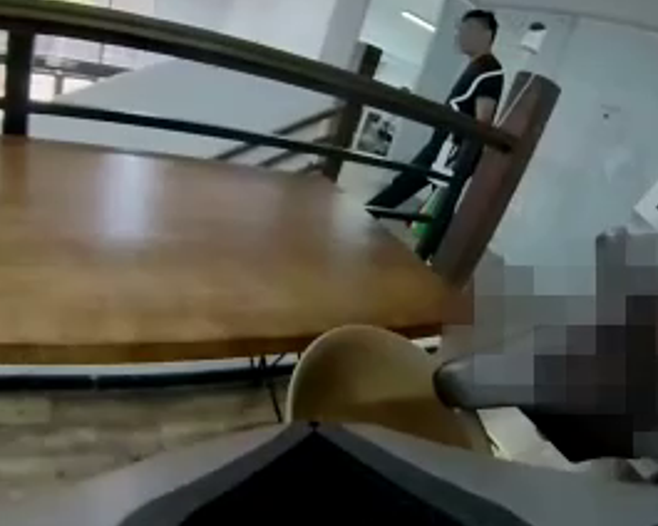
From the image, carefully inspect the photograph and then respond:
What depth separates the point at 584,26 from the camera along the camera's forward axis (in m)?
2.657

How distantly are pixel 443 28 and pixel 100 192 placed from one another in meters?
4.357

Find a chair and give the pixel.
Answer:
[366, 363]

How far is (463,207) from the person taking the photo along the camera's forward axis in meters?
1.614

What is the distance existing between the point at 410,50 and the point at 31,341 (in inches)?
178.34

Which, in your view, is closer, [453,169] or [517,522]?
[517,522]

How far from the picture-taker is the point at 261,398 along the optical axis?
4.008ft

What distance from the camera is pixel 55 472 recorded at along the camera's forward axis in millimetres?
760

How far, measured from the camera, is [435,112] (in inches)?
45.44

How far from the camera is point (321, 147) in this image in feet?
3.550

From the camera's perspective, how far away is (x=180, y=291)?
410 mm

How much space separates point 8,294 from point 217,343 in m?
0.223

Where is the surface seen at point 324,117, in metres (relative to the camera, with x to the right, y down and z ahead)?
(-0.030, -1.027, 2.530)

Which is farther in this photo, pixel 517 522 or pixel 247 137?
pixel 247 137

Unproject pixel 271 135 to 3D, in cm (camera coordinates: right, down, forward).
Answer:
(-15.8, -35.6, 99.6)

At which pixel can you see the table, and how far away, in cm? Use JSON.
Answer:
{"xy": [90, 259], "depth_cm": 40.1}

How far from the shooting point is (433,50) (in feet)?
12.459

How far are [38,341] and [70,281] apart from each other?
0.313 feet

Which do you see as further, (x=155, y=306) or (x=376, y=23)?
(x=376, y=23)
